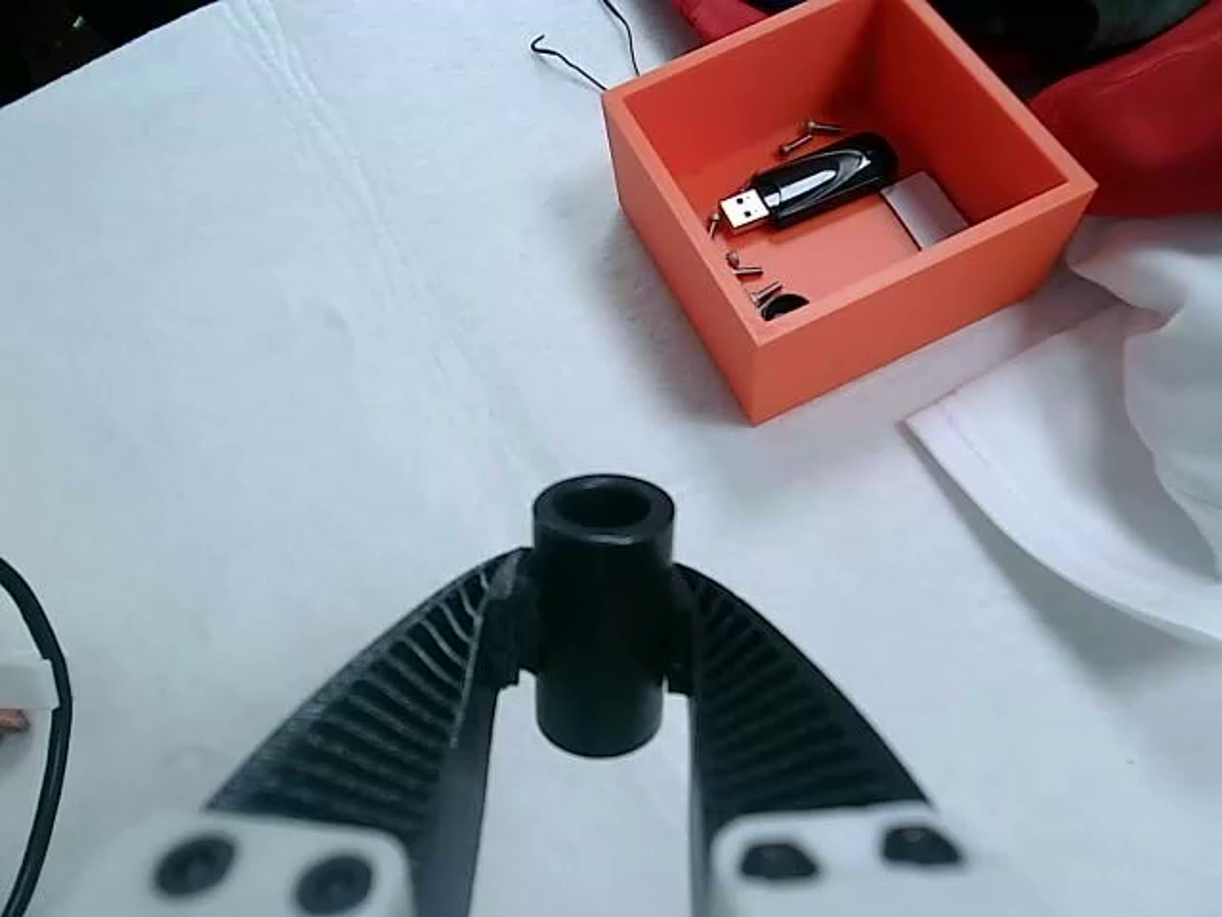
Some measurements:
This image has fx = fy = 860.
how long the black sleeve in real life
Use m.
0.045
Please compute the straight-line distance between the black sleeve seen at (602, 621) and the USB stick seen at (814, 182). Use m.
0.204
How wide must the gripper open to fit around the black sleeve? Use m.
0.025
